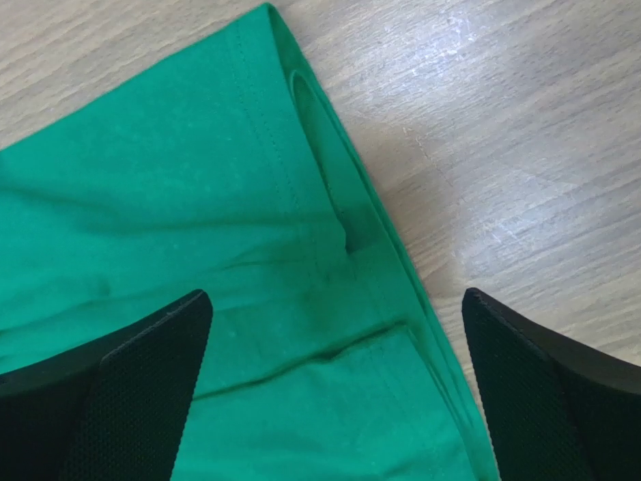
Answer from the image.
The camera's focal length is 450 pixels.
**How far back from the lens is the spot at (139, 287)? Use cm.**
21.6

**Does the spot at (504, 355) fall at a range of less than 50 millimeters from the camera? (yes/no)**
No.

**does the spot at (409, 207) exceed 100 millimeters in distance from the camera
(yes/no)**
Yes.

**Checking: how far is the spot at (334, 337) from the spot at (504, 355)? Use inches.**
4.5

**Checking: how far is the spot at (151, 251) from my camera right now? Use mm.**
211

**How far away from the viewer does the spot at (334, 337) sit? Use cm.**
21.2

